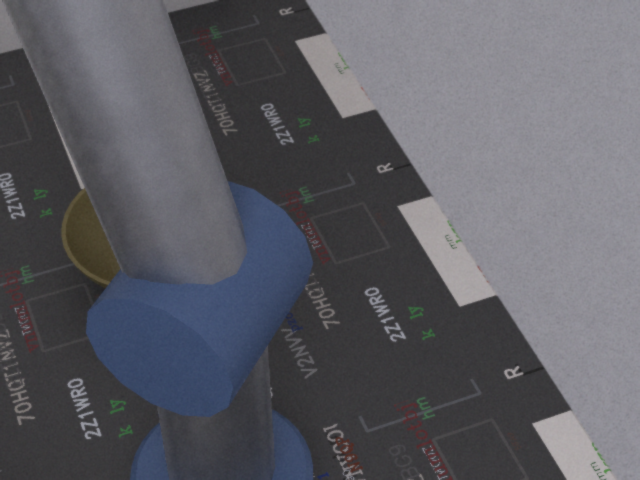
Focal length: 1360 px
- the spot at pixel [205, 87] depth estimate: 1097 mm
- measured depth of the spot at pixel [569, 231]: 2291 mm
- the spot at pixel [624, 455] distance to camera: 1978 mm
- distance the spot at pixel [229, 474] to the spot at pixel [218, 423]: 49 mm
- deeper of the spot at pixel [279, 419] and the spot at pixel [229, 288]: The spot at pixel [279, 419]
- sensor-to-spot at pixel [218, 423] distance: 718 mm
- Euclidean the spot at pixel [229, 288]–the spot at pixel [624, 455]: 1443 mm
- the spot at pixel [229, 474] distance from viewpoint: 753 mm
